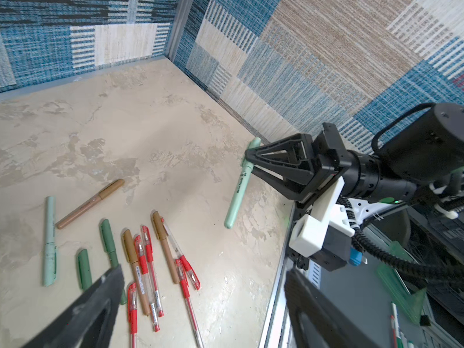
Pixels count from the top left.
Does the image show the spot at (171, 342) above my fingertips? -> no
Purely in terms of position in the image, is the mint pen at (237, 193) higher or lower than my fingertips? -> higher
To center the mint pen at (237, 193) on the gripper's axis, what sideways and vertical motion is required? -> 4.3 centimetres to the right and 4.4 centimetres down
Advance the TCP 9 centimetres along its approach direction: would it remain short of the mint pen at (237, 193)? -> yes
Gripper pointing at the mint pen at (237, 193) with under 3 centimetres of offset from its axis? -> no
